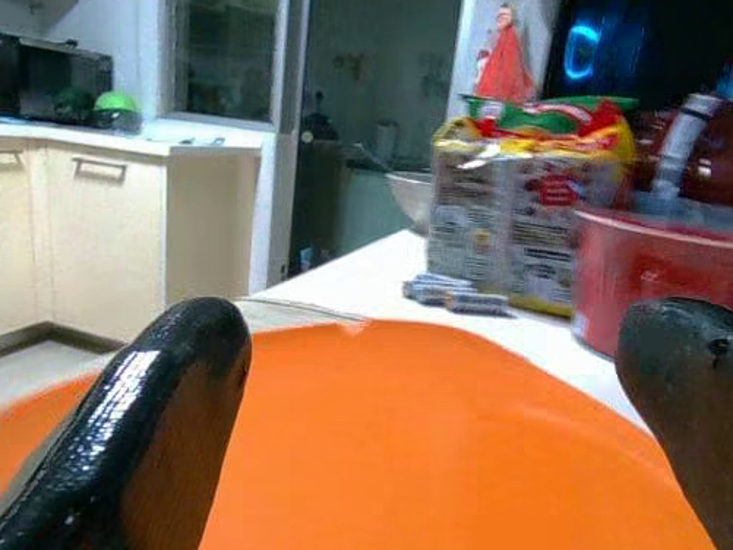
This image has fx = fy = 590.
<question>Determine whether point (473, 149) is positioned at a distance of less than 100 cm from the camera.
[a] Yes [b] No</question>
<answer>[a]</answer>
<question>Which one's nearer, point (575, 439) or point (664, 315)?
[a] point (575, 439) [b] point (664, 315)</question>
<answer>[b]</answer>
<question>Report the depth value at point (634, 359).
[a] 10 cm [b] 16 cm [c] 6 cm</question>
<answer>[a]</answer>
